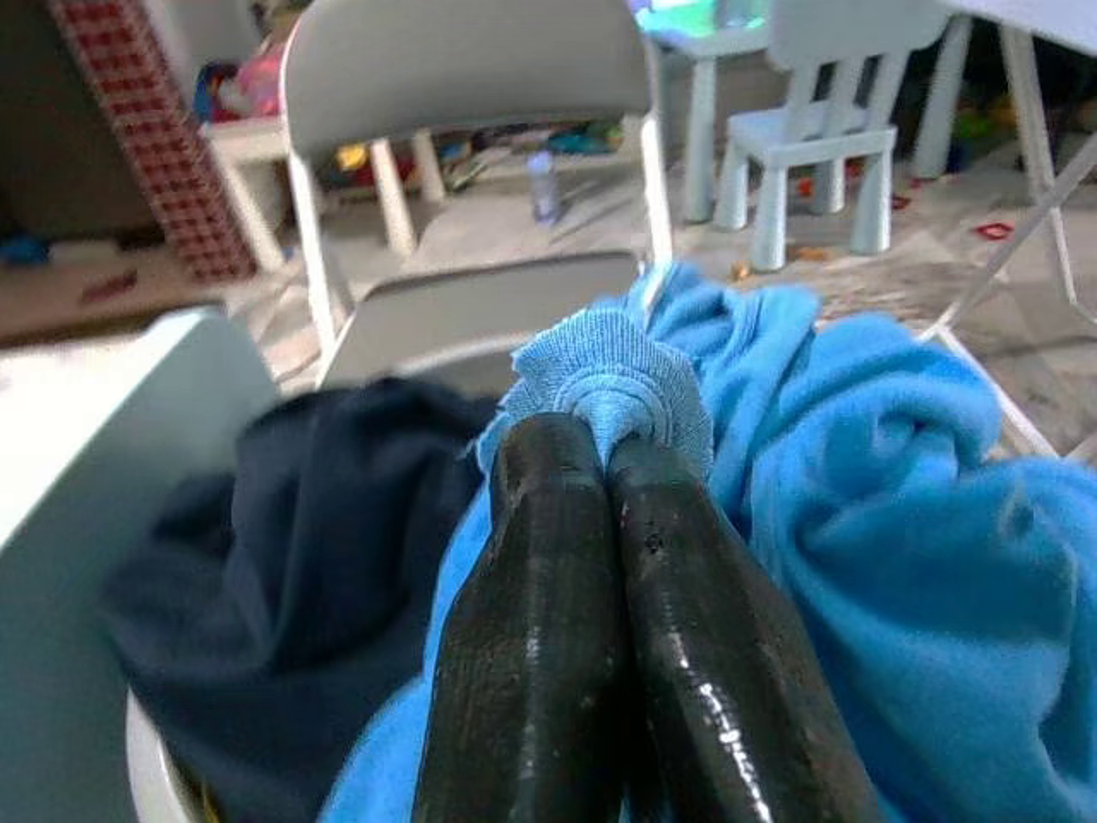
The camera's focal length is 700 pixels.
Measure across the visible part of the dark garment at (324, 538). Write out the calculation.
Actual size ≈ 14.7 cm
Edge pixels: (174, 752), (432, 386)
Apparent size = √((432 − 174)² + (752 − 386)²) = 448 px
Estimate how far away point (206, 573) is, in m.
0.262
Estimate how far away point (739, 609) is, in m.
0.060
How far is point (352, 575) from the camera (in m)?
0.207
